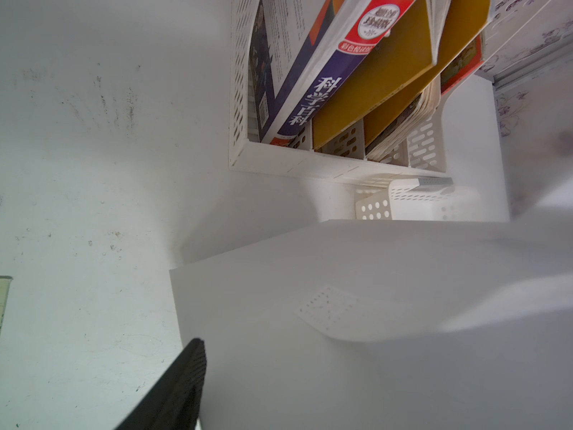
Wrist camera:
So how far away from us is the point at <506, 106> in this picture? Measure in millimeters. 709 millimeters.
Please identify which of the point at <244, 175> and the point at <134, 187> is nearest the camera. The nearer one is the point at <134, 187>.
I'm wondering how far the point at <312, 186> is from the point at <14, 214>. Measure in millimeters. They're about 354 millimeters apart.
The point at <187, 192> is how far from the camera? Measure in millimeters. Approximately 308 millimeters.
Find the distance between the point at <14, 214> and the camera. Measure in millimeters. I'd say 236 millimeters.
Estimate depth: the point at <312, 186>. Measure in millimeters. It's roughly 382 millimeters from the lens.
